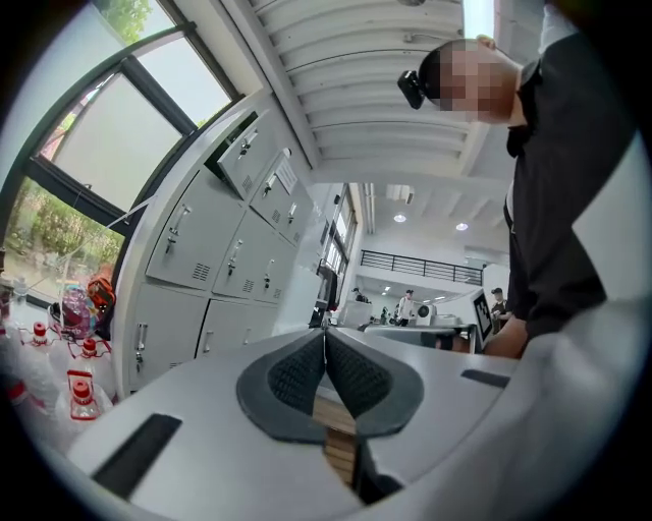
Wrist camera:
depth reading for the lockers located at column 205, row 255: 0.549 metres
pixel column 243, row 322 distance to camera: 0.801 metres
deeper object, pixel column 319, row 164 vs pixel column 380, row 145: pixel column 319, row 164
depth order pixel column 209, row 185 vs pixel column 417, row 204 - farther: pixel column 417, row 204
